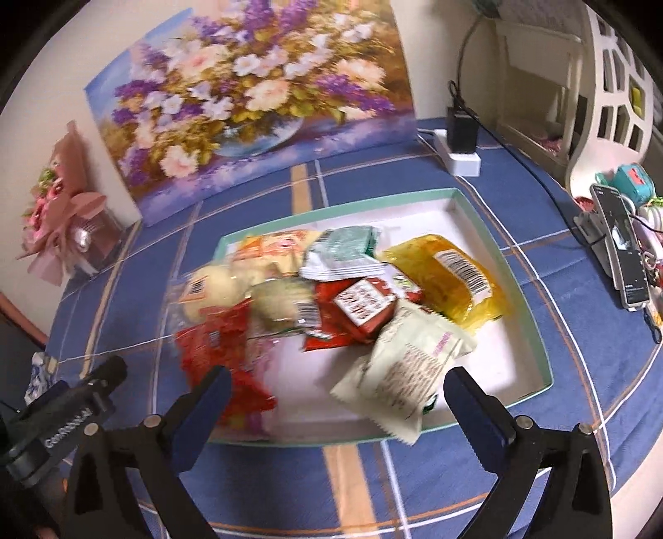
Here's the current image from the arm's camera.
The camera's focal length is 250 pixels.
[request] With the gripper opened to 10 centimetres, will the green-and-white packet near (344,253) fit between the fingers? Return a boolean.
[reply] True
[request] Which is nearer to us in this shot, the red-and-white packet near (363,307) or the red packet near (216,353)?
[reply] The red packet
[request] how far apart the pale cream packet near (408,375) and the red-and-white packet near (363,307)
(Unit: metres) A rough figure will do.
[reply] ~0.06 metres
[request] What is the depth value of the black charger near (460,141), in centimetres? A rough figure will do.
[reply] ~28 centimetres
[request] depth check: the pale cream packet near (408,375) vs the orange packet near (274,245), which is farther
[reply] The orange packet
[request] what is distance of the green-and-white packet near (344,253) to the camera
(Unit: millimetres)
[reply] ~209 millimetres
